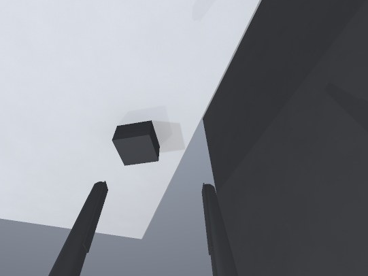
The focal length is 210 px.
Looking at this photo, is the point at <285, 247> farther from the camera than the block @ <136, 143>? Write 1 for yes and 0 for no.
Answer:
1
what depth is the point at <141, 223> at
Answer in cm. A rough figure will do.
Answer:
About 32 centimeters
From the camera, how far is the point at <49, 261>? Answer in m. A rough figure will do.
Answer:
About 1.97 meters
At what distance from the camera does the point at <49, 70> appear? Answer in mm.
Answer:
About 159 millimeters
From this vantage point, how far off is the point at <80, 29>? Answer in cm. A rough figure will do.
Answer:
About 14 centimeters
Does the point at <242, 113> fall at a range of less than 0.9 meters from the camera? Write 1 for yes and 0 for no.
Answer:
1
